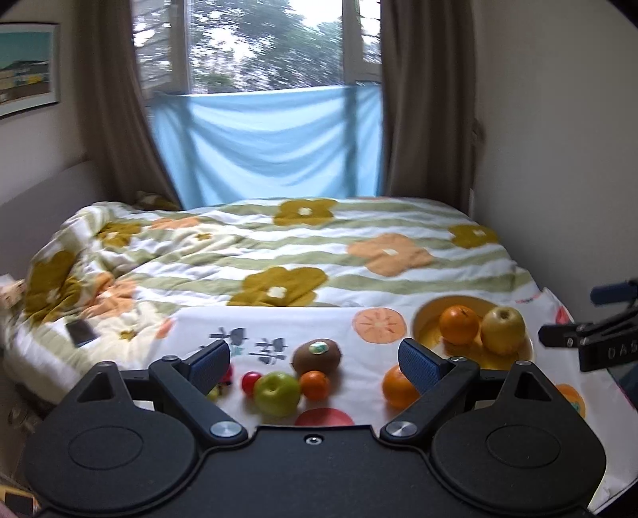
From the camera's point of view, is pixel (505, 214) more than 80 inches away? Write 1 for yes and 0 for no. 0
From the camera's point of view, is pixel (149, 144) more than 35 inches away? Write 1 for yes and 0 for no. 1
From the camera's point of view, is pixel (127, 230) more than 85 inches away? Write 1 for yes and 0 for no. 0
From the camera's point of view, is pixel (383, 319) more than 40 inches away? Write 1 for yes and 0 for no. 0
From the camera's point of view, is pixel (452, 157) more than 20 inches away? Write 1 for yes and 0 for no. 1
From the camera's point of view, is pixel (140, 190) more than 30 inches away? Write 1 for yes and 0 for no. 1
